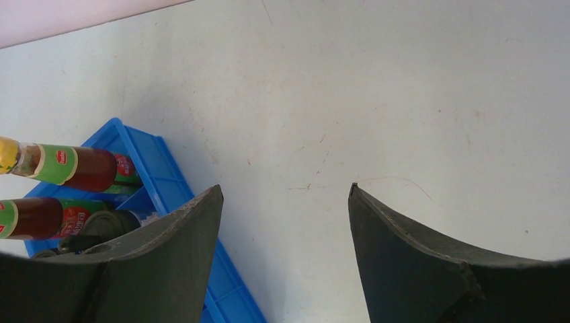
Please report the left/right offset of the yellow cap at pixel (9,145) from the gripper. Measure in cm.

Approximately 24.2 cm to the left.

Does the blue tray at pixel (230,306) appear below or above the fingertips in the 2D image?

The blue tray at pixel (230,306) appears below the fingertips in the 2D image.

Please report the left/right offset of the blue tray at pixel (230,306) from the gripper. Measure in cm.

Approximately 6.0 cm to the left.

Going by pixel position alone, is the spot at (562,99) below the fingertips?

No.

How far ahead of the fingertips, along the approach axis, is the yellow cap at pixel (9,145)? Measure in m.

0.089 m or so.

